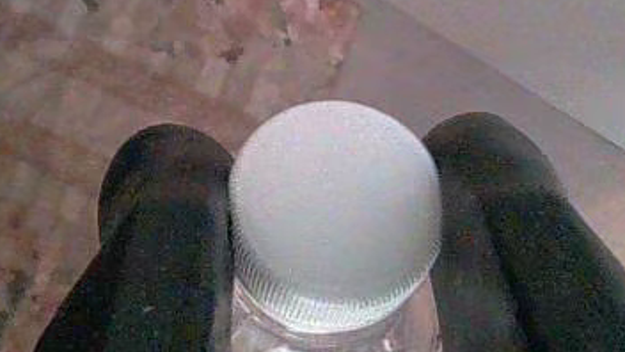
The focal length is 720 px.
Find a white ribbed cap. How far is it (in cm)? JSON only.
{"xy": [332, 187], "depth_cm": 9.1}
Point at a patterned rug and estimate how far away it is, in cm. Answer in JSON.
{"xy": [91, 24], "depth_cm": 71.6}
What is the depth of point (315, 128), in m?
0.096
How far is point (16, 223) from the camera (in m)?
0.724
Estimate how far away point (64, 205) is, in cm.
71.7
